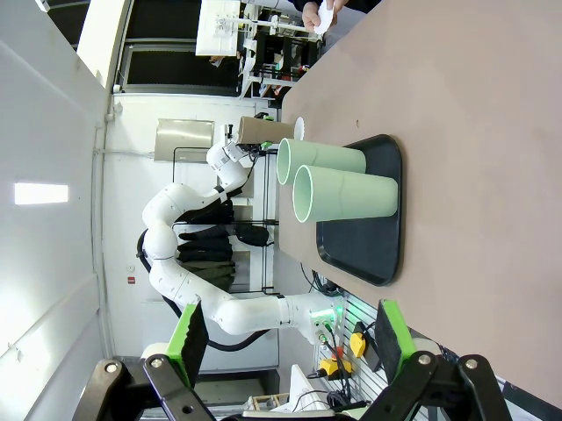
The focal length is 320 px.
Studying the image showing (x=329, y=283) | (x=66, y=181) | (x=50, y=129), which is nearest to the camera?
(x=329, y=283)

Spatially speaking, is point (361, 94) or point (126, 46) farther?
point (126, 46)

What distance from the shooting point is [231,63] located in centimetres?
428.9

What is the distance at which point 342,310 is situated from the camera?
3.245ft

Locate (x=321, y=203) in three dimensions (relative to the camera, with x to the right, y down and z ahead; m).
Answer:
(0.055, -0.028, 0.445)

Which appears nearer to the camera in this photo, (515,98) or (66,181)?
(515,98)

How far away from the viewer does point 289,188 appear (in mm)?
1094

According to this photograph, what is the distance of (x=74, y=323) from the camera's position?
2733 mm

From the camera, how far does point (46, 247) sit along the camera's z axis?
2.267 metres

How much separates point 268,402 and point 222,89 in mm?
4201

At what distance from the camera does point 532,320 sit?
25.0 cm

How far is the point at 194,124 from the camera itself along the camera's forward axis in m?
4.140

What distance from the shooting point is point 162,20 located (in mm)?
3876

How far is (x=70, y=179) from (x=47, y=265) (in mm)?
990

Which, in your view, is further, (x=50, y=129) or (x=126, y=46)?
(x=126, y=46)

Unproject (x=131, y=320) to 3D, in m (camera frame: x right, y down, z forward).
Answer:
(-2.123, 1.374, 3.991)

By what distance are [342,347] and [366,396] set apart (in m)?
0.190

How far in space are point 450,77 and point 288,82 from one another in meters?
2.975

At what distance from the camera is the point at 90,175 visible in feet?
11.099

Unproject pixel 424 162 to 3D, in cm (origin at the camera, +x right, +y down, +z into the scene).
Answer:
(21.0, -8.9, 43.5)

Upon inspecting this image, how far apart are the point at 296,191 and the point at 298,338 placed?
3.406m

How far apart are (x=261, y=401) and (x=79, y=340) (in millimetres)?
2204

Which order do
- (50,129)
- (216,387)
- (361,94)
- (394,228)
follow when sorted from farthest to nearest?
(216,387), (50,129), (361,94), (394,228)
